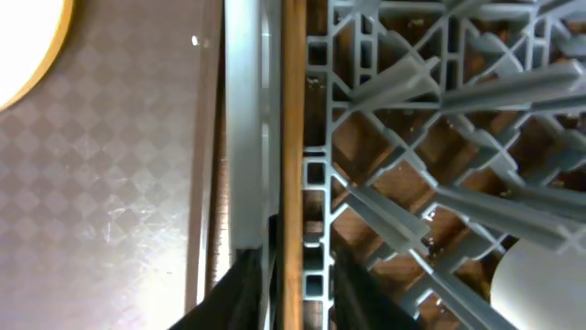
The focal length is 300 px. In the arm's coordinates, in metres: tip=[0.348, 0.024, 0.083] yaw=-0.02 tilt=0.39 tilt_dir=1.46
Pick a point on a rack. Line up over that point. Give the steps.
Rack: pixel (439, 119)
Spot straight below the gripper: (286, 229)
Offset right in the picture ≈ 0.095 m
Offset up in the picture ≈ 0.059 m
Picture right, in the arm's axes = (cos(yaw), sin(yaw)) = (cos(-0.02), sin(-0.02)) = (1.000, -0.020)
Picture up, in the arm's axes = (-sin(yaw), cos(yaw)) = (0.020, 1.000)
Move = offset right · picture right + offset up · picture up = 0.095 · (1.000, -0.020) + 0.059 · (0.020, 1.000) = (0.096, 0.057) m
Goal = tip + move = (0.348, 0.024) + (0.096, 0.057) = (0.444, 0.081) m
Length of the move = √(0.096² + 0.057²) = 0.112 m
Lined up before the move (within 0.02 m)? 0.112 ≥ 0.02, so no
